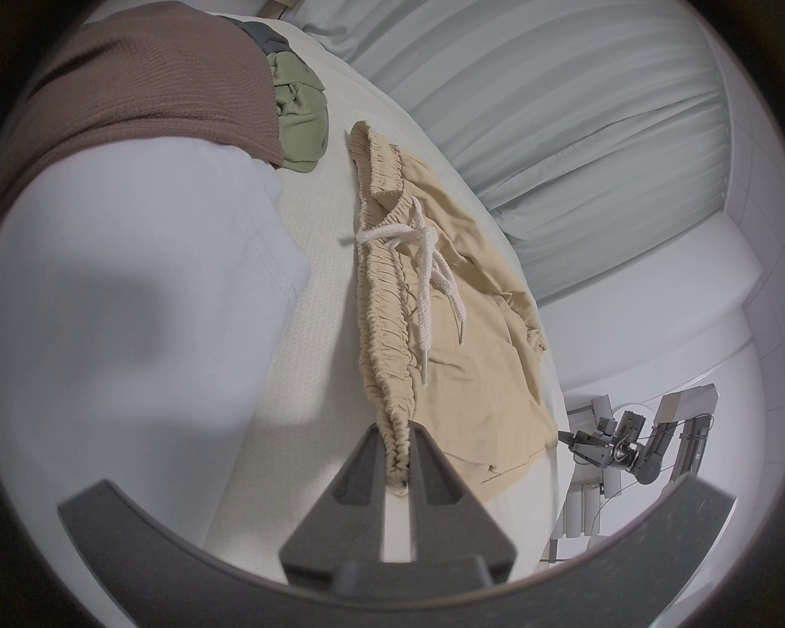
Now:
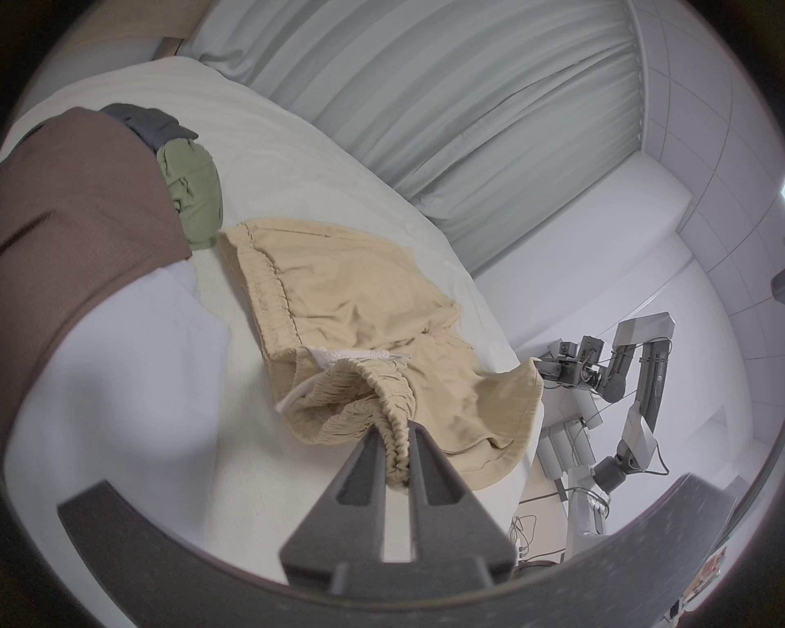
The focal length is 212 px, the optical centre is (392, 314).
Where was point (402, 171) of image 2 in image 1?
[489, 181]
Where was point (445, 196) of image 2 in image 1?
[527, 215]
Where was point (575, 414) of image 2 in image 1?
[596, 478]
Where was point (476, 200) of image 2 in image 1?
[557, 227]
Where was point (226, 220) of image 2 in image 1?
[328, 154]
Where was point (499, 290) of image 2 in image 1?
[558, 327]
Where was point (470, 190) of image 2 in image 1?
[553, 215]
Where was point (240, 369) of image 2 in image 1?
[310, 336]
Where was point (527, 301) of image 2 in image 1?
[584, 346]
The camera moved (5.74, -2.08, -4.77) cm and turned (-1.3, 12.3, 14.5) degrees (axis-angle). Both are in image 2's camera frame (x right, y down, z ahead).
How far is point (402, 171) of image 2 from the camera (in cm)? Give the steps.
In image 1: (489, 181)
Lens distortion: too large to triangulate
Depth ≈ 115.7 cm
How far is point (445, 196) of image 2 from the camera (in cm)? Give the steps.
In image 1: (527, 215)
Lens distortion: too large to triangulate
Depth ≈ 134.3 cm
